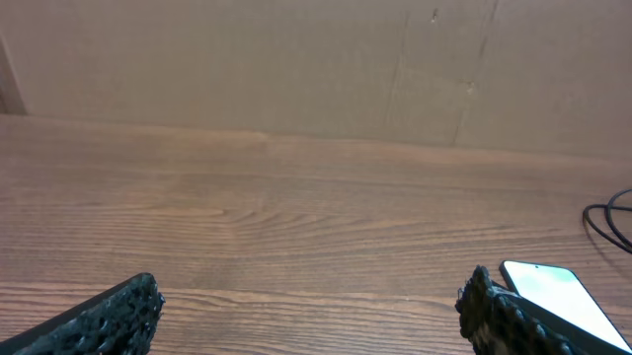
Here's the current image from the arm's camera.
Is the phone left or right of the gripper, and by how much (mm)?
Right 235 millimetres.

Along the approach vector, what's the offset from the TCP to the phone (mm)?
172 millimetres.

